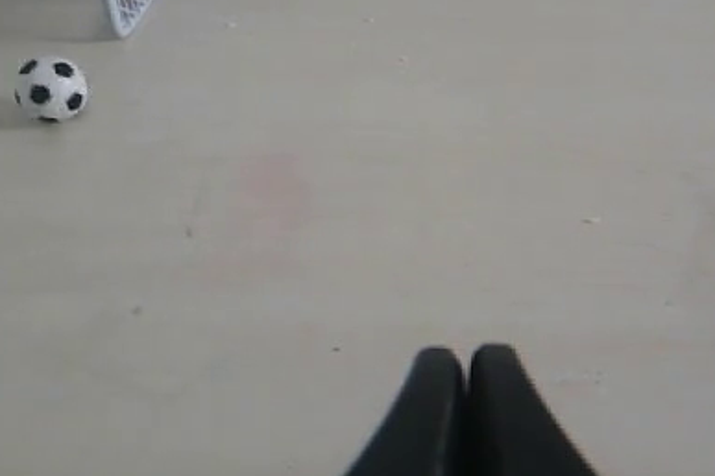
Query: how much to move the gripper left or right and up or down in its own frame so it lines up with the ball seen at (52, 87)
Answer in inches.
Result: Left by 8.6 inches; down by 2.2 inches.
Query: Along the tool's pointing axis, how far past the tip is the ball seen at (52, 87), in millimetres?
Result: 369 millimetres.
